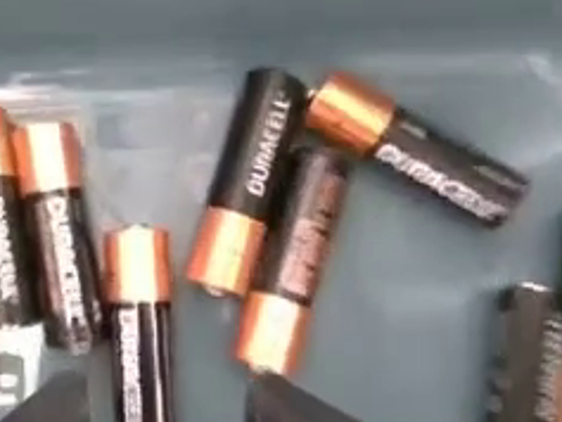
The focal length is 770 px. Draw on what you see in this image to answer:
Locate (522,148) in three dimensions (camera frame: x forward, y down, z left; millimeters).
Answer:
(194, -14, -53)

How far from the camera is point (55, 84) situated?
6.80 inches

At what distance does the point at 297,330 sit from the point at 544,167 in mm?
72

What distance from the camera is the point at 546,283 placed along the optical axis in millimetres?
190

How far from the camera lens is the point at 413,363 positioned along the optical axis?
0.595 feet

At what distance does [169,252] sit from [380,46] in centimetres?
6.7

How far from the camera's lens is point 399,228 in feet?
0.608

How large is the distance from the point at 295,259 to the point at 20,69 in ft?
0.246

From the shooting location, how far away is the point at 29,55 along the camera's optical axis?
0.168m

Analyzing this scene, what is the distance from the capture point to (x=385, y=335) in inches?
7.13

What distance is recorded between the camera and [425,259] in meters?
0.186

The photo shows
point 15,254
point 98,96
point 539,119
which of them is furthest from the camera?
point 539,119

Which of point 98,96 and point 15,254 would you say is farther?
point 98,96

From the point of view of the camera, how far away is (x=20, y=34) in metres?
0.162

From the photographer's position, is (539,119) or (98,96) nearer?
(98,96)

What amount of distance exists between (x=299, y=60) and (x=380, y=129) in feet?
0.082

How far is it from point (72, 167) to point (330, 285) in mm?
64

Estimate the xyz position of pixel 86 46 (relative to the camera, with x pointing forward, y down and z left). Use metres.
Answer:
(0.170, -0.037, 0.044)

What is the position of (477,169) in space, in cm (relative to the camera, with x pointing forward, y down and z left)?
(17.9, -0.8, -4.0)

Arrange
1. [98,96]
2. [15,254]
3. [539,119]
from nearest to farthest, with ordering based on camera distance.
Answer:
[15,254]
[98,96]
[539,119]

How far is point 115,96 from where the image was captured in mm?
176

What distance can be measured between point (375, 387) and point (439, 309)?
0.076 ft

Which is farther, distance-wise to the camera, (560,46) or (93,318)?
(560,46)
